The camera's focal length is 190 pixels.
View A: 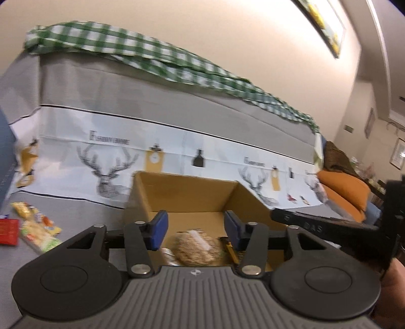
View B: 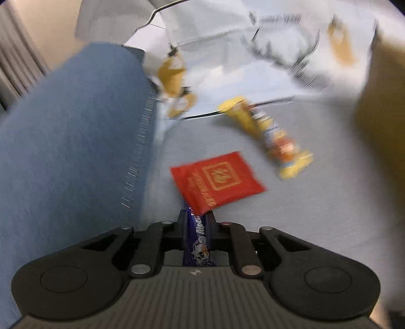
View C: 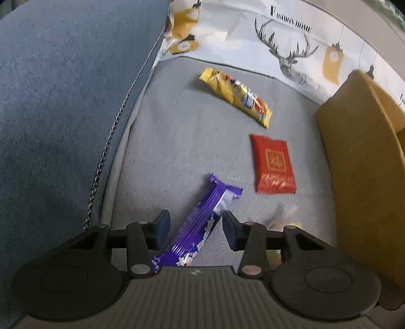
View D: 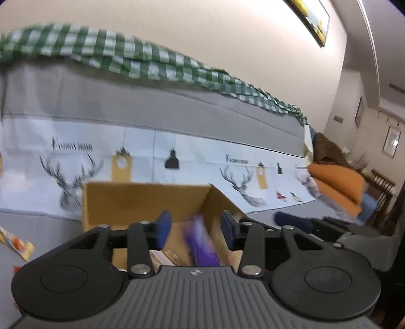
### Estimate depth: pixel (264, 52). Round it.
Approx. 86cm

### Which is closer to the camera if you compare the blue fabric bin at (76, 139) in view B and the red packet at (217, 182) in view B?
The blue fabric bin

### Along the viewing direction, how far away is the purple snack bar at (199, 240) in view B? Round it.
Approx. 13cm

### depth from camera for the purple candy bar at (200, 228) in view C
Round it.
Approx. 15cm

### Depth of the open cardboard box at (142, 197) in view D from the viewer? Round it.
Approx. 34cm

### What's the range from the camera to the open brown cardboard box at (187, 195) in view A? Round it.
Approx. 43cm

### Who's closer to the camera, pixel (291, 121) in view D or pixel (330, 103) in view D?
Pixel (291, 121) in view D

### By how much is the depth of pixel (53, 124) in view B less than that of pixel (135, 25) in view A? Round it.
42cm

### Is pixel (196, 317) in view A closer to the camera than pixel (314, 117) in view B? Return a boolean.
True

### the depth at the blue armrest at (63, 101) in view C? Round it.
Approx. 8cm

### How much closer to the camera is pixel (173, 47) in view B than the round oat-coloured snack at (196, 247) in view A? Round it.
6cm

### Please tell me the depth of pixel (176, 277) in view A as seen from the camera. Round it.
Approx. 6cm

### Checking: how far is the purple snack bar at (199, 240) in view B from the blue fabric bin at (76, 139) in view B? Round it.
Approx. 12cm

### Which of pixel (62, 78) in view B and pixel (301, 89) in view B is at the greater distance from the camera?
Pixel (301, 89) in view B

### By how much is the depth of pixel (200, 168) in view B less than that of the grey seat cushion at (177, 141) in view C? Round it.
4cm

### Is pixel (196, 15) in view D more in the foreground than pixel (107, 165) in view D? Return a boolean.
False

